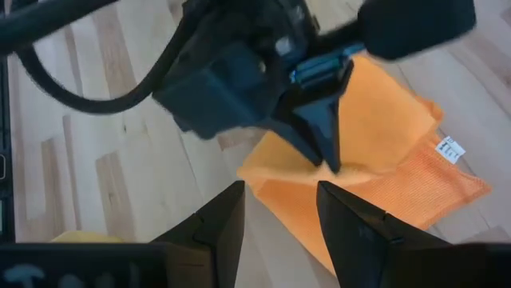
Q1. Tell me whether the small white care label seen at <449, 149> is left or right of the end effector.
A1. Right.

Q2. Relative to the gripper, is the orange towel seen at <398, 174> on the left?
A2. No.

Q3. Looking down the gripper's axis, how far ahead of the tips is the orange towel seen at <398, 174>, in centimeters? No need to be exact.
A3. 14 centimeters.

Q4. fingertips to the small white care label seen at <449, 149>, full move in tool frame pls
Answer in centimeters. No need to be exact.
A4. Right 19 centimeters, down 4 centimeters, forward 15 centimeters.

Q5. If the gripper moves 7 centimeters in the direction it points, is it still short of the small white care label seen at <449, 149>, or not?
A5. Yes.

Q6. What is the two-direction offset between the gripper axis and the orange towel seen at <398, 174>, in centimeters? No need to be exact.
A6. Right 13 centimeters, down 7 centimeters.

